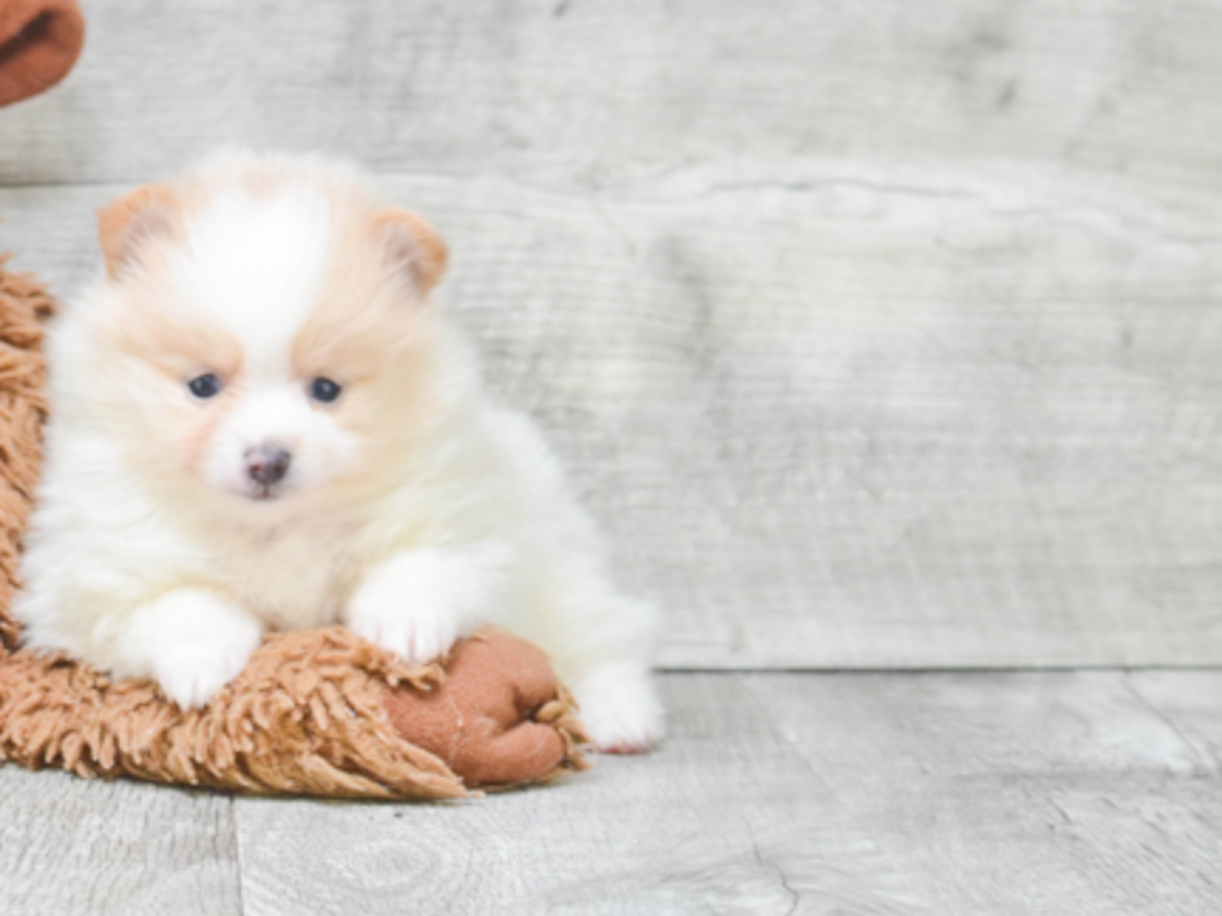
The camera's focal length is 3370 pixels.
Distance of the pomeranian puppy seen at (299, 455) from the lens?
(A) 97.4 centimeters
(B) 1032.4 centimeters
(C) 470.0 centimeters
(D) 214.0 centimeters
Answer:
A
